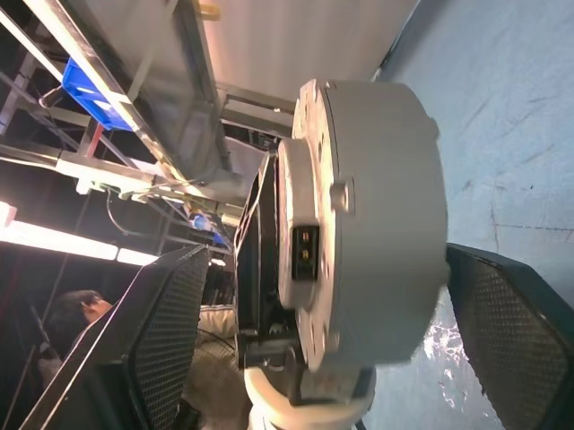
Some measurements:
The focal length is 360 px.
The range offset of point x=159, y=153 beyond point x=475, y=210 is 0.518 meters.
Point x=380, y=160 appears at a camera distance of 0.079 meters.
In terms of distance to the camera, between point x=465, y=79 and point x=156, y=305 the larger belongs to point x=465, y=79.
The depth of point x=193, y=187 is 0.943 meters.
